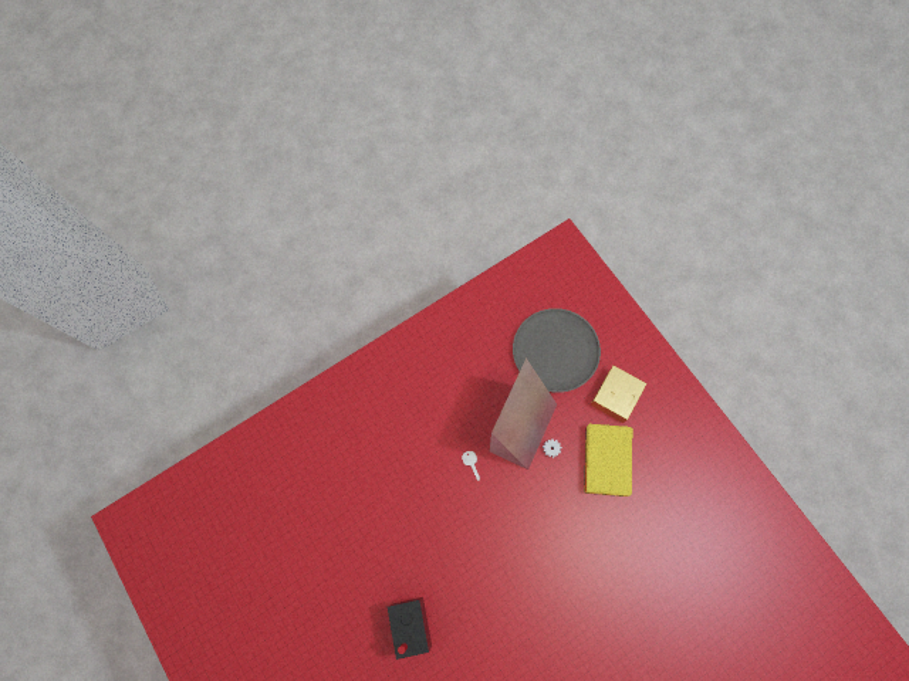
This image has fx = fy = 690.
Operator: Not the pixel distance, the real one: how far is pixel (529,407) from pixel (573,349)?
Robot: roughly 17.6 cm
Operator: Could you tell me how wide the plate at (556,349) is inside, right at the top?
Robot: roughly 14.1 cm
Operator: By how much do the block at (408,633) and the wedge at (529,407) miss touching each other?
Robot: roughly 24.7 cm
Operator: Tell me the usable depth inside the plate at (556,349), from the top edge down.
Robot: roughly 1.1 cm
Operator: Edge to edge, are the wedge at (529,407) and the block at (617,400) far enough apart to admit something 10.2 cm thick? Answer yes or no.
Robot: no
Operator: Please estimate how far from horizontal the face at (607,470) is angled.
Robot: roughly 0°
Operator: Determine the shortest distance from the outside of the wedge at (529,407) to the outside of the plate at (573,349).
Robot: roughly 0.9 cm
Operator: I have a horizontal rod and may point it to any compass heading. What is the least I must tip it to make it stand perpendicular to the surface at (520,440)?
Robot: roughly 21°
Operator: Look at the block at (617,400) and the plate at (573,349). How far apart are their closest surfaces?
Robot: roughly 2.0 cm
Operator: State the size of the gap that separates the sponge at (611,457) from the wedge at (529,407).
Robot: roughly 5.8 cm
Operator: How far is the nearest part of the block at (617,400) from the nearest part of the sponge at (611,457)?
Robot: roughly 1.0 cm
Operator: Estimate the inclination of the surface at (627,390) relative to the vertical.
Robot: roughly 88°
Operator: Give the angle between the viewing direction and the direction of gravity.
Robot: roughly 17°
